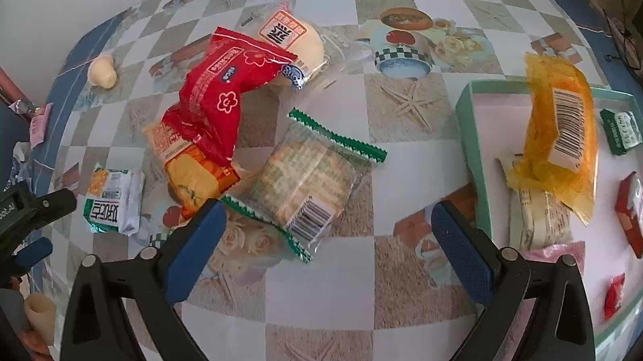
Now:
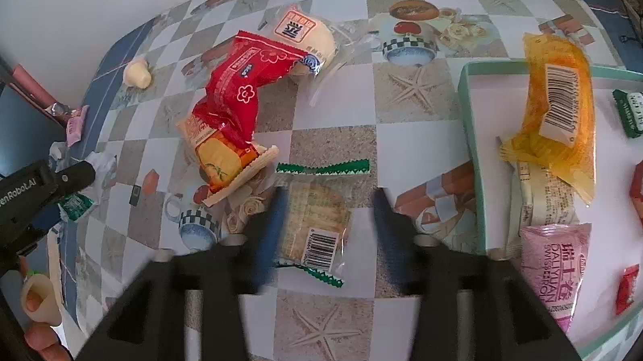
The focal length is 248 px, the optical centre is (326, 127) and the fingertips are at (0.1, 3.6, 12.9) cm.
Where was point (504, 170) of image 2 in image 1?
[503, 193]
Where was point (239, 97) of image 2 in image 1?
[220, 106]
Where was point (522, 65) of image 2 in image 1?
[522, 85]
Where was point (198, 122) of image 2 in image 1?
[169, 132]
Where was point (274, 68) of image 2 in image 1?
[260, 72]
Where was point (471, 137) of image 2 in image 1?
[476, 159]
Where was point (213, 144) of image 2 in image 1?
[187, 162]
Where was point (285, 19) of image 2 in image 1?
[273, 21]
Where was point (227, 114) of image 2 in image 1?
[204, 125]
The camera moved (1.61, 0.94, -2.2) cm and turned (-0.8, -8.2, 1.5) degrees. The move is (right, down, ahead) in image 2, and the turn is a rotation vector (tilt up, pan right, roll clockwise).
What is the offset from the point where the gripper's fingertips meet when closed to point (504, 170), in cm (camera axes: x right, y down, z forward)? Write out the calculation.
In image 1: (503, 193)
Lens distortion: too large to triangulate
Depth ≈ 13.7 cm
Right of the camera ≈ 12.2 cm
Down from the camera ≈ 3.0 cm
Offset = (right, down, depth) − fingertips = (12.2, 3.0, 13.7) − (0.1, 3.6, 12.9) = (12.1, -0.6, 0.8) cm
Would closing now pinch that exact spot? no
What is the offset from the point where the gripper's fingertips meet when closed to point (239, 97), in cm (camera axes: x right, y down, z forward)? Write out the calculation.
In image 1: (220, 106)
Lens distortion: too large to triangulate
Depth ≈ 15.8 cm
Right of the camera ≈ -5.8 cm
Down from the camera ≈ -2.0 cm
Offset = (right, down, depth) − fingertips = (-5.8, -2.0, 15.8) − (0.1, 3.6, 12.9) = (-5.9, -5.6, 2.9) cm
Would closing now pinch that exact spot? no
